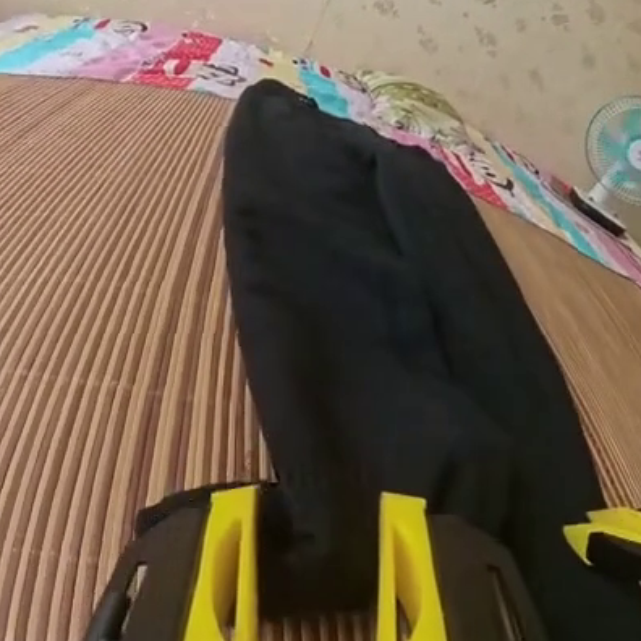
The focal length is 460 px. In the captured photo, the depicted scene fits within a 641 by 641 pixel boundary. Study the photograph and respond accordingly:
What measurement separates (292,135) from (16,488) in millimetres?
596

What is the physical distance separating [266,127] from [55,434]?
561mm

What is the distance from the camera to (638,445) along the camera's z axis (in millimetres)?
450

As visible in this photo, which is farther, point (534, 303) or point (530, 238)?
point (530, 238)

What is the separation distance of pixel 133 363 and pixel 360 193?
0.386 m

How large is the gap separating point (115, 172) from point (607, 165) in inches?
59.73

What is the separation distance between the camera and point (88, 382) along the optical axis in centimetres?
23.9

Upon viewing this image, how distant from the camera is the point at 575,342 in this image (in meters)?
0.569

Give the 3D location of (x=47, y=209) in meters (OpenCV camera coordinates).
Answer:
(-0.232, -0.115, 0.373)

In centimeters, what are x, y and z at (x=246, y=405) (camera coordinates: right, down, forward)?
(-4.3, 4.8, 26.6)

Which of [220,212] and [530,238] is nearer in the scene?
[220,212]

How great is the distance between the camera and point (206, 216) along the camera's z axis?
434mm

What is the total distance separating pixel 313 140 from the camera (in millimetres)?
671

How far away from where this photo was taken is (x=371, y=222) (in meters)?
0.512

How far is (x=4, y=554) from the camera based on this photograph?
0.149m

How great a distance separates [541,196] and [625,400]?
88.6cm

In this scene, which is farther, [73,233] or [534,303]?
[534,303]

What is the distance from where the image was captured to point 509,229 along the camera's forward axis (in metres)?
0.823

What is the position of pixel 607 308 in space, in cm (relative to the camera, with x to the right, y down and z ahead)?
(51.2, -5.9, 75.8)

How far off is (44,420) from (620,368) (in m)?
0.683

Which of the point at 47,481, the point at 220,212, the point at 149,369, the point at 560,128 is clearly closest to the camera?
the point at 47,481

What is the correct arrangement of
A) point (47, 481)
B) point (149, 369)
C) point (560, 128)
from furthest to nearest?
point (560, 128)
point (149, 369)
point (47, 481)

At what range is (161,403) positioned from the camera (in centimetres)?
24.5
